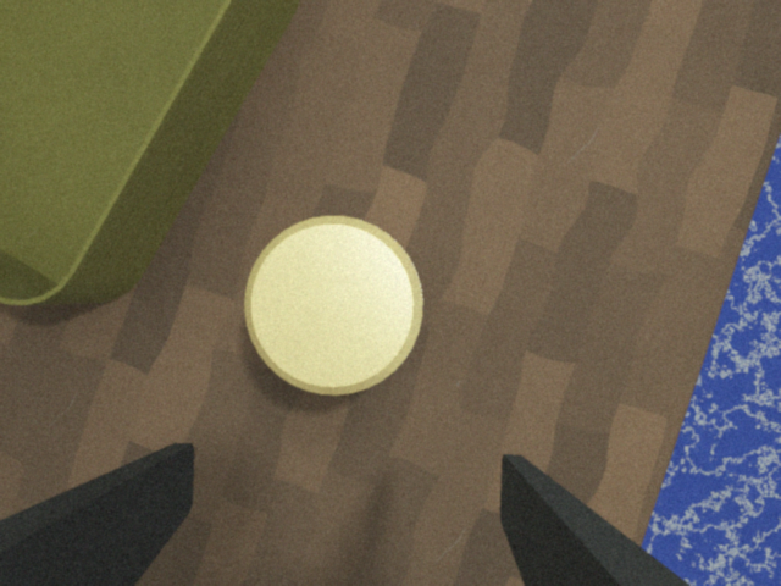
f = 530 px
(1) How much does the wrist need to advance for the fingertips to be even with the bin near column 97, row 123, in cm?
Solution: 19.8 centimeters
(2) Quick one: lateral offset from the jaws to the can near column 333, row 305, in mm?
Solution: left: 13 millimeters
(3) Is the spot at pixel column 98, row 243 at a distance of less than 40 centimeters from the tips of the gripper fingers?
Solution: yep
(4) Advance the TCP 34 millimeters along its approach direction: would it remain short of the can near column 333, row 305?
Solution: yep
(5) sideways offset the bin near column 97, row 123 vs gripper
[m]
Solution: left: 0.172 meters
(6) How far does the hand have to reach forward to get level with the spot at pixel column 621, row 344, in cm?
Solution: 18.9 centimeters
